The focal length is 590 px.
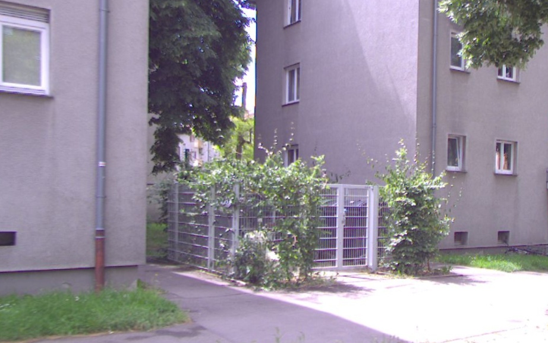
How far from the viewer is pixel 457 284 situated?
9.76 metres

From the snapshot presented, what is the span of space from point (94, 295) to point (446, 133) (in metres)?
11.4

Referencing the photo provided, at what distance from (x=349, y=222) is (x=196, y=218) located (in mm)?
3044

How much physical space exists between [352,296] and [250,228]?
250 centimetres

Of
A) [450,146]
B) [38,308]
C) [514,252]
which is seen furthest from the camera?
[450,146]

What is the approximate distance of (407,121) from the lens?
15970 millimetres

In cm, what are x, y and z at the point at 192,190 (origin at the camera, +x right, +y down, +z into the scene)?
(-164, 38, 1213)

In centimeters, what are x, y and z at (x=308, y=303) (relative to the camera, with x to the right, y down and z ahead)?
(47, 171, 782)

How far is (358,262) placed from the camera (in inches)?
529

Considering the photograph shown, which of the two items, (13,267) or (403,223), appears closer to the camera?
(13,267)

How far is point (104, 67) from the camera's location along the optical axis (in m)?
8.07

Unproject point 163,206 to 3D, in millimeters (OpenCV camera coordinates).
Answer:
(-2480, 777, 13603)

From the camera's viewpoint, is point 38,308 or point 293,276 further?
point 293,276

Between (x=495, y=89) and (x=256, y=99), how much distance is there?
32.0 feet

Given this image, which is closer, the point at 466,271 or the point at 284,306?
the point at 284,306

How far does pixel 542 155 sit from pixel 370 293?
1193 centimetres

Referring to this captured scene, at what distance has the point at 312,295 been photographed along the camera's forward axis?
339 inches

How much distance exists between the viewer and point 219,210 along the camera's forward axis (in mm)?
10244

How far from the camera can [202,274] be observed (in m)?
11.0

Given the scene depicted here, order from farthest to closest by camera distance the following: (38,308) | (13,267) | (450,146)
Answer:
1. (450,146)
2. (13,267)
3. (38,308)

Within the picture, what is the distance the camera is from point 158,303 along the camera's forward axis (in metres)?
6.89

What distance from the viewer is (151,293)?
7.48 m

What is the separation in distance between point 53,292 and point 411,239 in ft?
21.0
